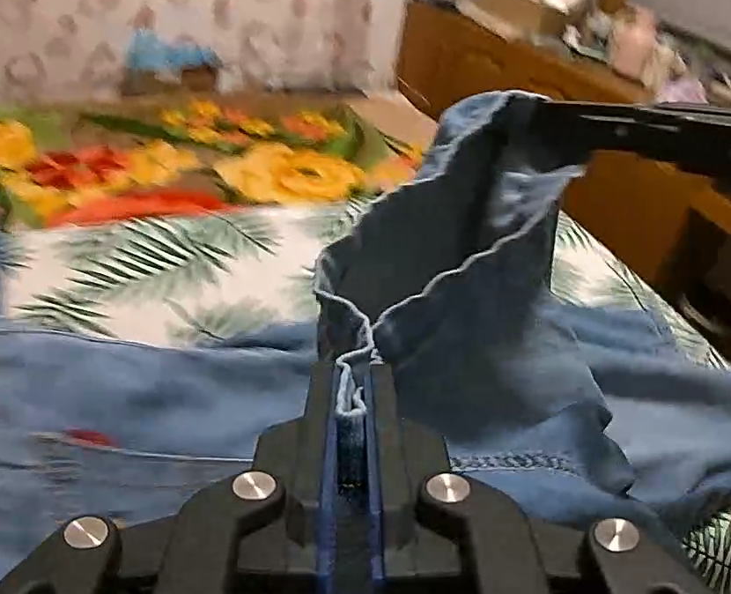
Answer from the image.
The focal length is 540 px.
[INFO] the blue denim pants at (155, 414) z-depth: 22.3 cm
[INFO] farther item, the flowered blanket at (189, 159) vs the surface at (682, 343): the flowered blanket at (189, 159)
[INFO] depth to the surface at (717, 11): 126.1 cm
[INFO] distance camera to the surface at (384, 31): 193.1 cm
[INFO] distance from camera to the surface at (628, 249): 133.0 cm
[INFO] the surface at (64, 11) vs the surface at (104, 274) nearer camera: the surface at (104, 274)
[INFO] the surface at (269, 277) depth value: 37.8 cm
